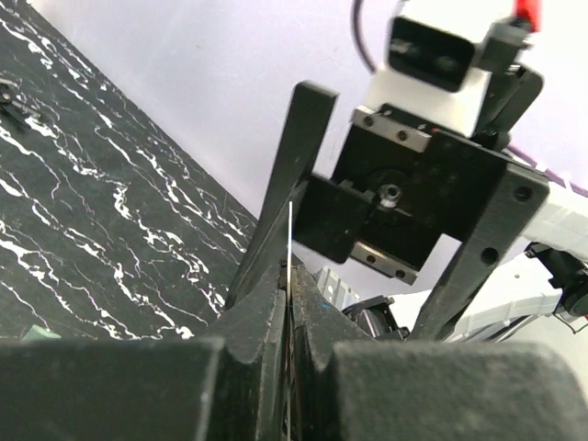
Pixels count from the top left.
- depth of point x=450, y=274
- Roughly 187 mm.
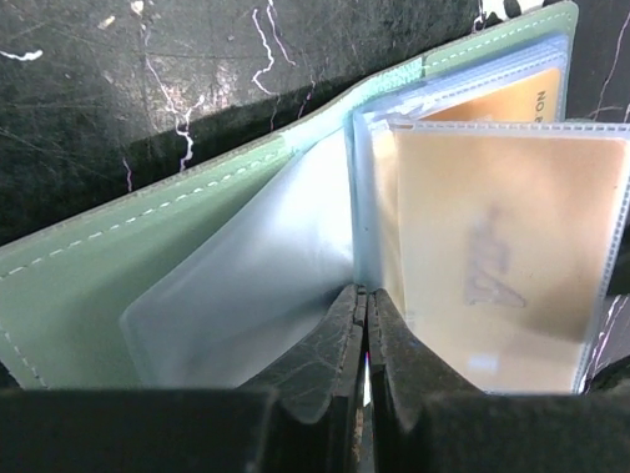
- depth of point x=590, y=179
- Roughly 103 mm.
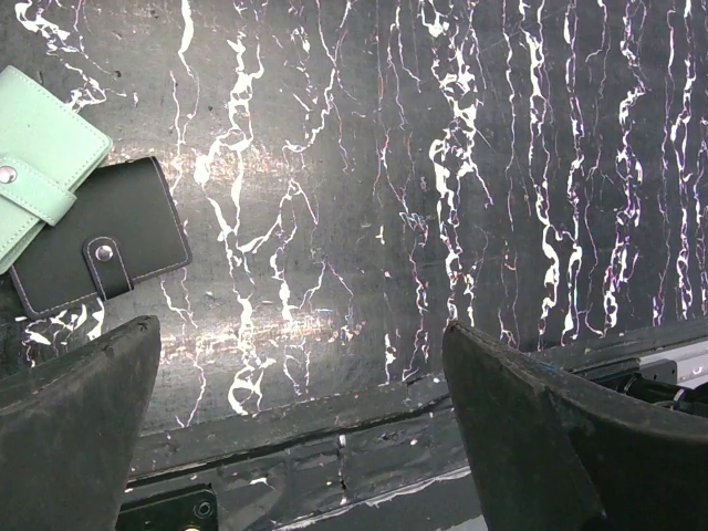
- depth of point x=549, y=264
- Roughly 532 mm.
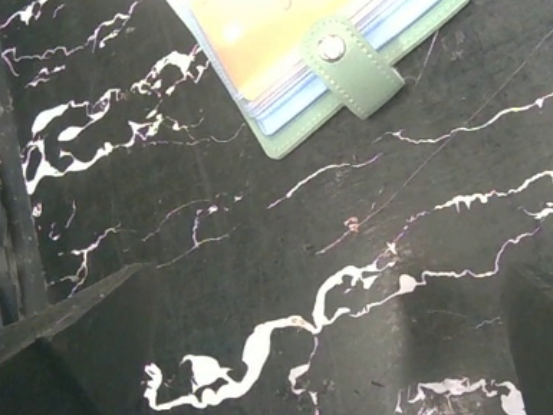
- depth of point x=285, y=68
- Roughly 253 mm.
